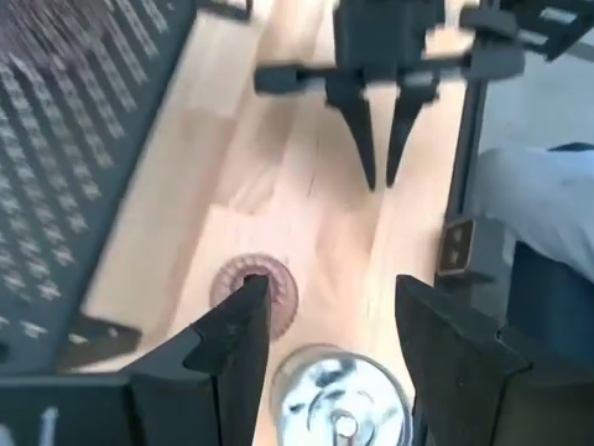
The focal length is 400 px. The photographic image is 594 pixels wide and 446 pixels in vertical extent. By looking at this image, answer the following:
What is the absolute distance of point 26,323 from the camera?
17.1 centimetres

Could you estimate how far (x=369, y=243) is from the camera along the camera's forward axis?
13.42 inches

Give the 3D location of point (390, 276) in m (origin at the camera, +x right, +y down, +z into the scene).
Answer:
(0.078, 0.045, 0.336)

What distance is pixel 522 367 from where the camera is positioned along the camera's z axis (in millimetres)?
59

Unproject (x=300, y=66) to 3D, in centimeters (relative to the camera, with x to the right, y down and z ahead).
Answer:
(0.2, -11.3, 29.0)

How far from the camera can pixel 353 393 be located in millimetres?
221

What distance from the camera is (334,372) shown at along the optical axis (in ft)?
0.736

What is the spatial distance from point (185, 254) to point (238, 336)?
26.0 centimetres

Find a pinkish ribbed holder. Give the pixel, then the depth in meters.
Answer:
(285, 299), 0.320 meters

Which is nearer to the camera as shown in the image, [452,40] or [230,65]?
[230,65]

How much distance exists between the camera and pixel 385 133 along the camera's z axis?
0.371 metres

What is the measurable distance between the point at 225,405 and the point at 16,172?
174mm

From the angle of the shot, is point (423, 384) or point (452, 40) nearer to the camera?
point (423, 384)

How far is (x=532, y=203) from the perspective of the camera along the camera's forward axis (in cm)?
62.5

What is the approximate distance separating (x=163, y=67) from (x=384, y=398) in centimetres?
21.1

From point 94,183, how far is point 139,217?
14.0 cm

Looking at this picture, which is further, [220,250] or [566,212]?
[566,212]

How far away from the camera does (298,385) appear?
22.2cm
